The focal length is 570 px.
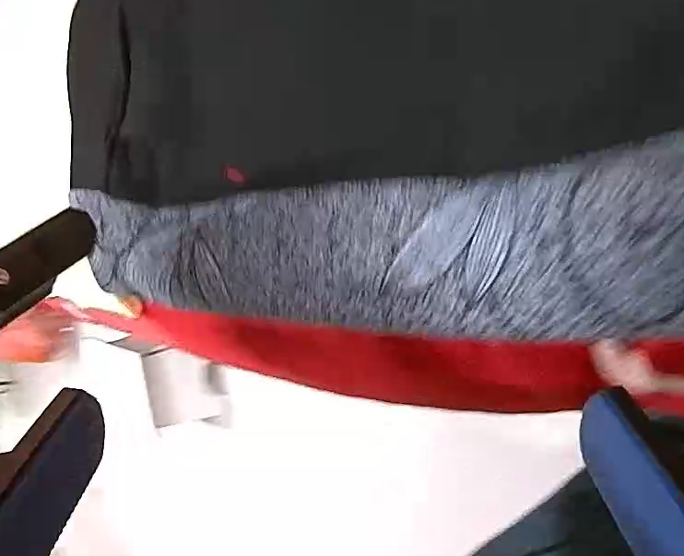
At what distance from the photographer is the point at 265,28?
170 millimetres

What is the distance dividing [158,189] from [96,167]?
48 mm

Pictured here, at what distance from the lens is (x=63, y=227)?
0.586 ft

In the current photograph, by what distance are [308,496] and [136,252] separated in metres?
0.869

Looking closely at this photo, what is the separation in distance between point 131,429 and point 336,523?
0.453 metres

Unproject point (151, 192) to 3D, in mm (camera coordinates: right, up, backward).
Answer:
(-78, 34, -221)

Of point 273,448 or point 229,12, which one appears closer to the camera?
point 229,12

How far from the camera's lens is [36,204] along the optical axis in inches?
15.56

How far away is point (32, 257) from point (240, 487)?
3.520 ft

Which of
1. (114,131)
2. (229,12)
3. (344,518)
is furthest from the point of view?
(344,518)

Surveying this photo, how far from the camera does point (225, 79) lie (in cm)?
18.5

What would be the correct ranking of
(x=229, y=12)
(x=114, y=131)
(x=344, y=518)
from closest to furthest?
(x=229, y=12), (x=114, y=131), (x=344, y=518)

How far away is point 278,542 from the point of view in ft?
3.557

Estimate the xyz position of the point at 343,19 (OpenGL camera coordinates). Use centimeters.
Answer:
(0.0, 7.2, -14.7)

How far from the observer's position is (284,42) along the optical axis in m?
0.164

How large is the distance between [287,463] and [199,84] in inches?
36.24

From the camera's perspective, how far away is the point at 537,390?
0.624 feet

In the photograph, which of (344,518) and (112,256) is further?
(344,518)

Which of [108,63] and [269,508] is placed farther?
[269,508]

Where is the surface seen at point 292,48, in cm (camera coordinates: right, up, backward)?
(-1.5, 6.9, -16.2)

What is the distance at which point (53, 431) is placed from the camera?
9.3cm

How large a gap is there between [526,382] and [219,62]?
6.13 inches

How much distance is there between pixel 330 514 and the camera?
96.3 cm
